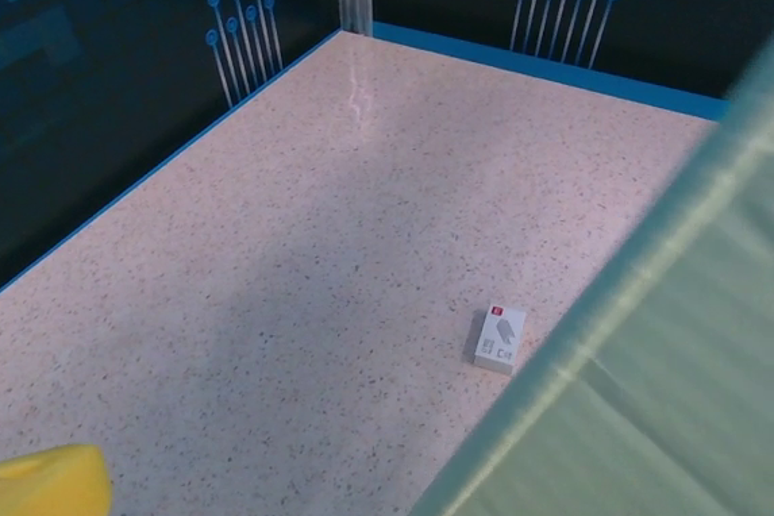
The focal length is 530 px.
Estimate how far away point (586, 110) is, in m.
0.627
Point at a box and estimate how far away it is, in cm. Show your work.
Position in the image: (496, 353)
Edges: (481, 333), (519, 344)
Size in the image = √((519 - 481)² + (344 - 333)²) = 40 px
Actual size ≈ 3.0 cm
Distance from the camera = focal length · actual size / size in the image = 530 · 3.0 / 40 = 39.8 cm
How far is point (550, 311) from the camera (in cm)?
44.6
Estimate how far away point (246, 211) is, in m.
0.556
